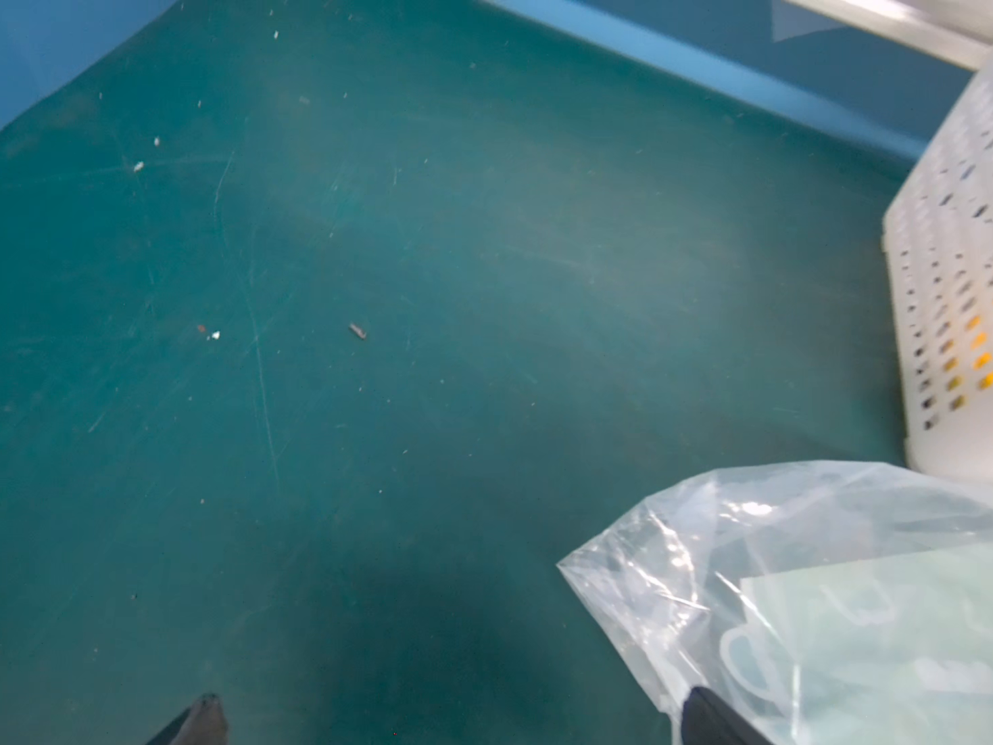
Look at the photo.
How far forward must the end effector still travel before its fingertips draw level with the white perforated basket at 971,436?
Approximately 9.4 centimeters.
